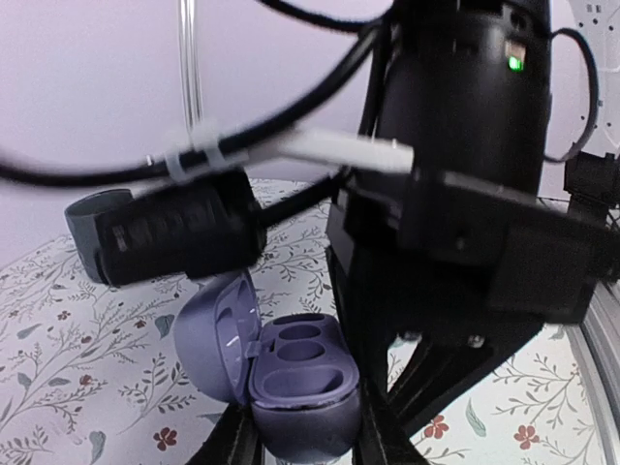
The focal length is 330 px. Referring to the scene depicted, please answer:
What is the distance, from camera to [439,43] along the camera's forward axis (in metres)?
0.073

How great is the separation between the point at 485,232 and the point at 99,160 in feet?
2.106

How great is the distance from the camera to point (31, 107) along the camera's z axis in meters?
0.370

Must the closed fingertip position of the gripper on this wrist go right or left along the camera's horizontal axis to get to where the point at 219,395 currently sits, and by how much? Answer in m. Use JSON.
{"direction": "left", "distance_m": 0.020}

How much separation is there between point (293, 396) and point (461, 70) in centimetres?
8.8

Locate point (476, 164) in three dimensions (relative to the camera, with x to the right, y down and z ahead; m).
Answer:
(0.041, -0.015, 0.071)

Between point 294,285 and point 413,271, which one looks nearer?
point 413,271

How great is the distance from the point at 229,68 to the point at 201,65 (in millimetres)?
84

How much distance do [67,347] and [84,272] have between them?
5.81 inches

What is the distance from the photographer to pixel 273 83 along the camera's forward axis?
25.70 inches

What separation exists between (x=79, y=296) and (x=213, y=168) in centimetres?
34.0

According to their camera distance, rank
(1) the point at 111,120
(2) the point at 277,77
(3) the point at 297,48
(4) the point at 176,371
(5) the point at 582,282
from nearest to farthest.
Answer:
(5) the point at 582,282 → (4) the point at 176,371 → (1) the point at 111,120 → (3) the point at 297,48 → (2) the point at 277,77

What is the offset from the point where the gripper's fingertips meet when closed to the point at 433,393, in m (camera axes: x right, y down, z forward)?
(0.042, 0.004, 0.002)

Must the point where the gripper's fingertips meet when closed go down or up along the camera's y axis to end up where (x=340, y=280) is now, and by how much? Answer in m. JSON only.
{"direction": "up", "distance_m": 0.034}

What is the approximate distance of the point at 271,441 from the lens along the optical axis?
0.213 ft

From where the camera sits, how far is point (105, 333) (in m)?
0.254

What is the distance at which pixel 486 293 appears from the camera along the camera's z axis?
69mm

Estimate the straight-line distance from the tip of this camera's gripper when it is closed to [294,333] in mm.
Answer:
21

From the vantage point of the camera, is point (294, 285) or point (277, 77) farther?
point (277, 77)

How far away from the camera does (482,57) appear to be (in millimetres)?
68

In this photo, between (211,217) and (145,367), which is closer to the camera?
(211,217)

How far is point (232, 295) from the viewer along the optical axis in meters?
0.082

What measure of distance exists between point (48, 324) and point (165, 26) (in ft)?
2.135

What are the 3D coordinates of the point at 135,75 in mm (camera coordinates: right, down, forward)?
(-350, -312, 561)

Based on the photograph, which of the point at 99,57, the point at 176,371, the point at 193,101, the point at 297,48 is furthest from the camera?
the point at 193,101

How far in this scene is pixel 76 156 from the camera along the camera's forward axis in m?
0.473

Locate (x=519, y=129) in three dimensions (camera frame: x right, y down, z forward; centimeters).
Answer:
(5.4, -2.5, 6.9)
